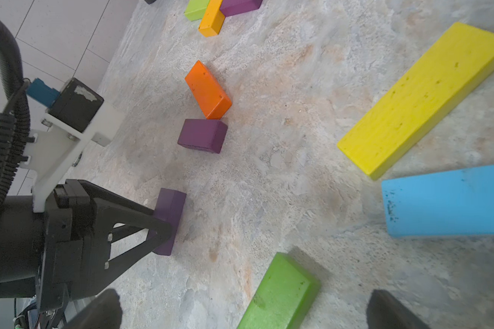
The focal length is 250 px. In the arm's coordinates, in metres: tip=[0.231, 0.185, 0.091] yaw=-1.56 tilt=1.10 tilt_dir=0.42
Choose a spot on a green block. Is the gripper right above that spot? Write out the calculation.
Green block: pixel (274, 306)
Going straight down, the gripper lands at: (330, 301)
Error right in the image ~ -0.031 m
Error up in the image ~ -0.003 m
Image right, in the arm's axes = (cos(yaw), sin(yaw)) = (cos(-1.56), sin(-1.56)) = (0.011, -1.000)
Image up, in the arm's axes = (-sin(yaw), cos(yaw)) = (1.000, 0.011)
Move = error right * image right + error up * image up = -0.031 * (0.011, -1.000) + (-0.003) * (1.000, 0.011) = (-0.003, 0.031) m
Target = tip + move = (0.231, 0.185) + (-0.003, 0.031) = (0.228, 0.216) m
Distance to move = sqrt((-0.003)**2 + 0.031**2) = 0.031 m
Lined up (within 0.02 m)? 0.031 >= 0.02, so no
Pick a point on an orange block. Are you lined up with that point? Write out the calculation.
Orange block: pixel (208, 90)
Going straight down, the gripper lands at: (330, 301)
Error right in the image ~ -0.100 m
Error up in the image ~ 0.193 m
Image right, in the arm's axes = (cos(yaw), sin(yaw)) = (cos(-1.56), sin(-1.56)) = (0.011, -1.000)
Image up, in the arm's axes = (-sin(yaw), cos(yaw)) = (1.000, 0.011)
Move = error right * image right + error up * image up = -0.100 * (0.011, -1.000) + 0.193 * (1.000, 0.011) = (0.192, 0.102) m
Target = tip + move = (0.231, 0.185) + (0.192, 0.102) = (0.423, 0.287) m
Distance to move = sqrt(0.192**2 + 0.102**2) = 0.217 m
Lined up (within 0.02 m)? 0.217 >= 0.02, so no
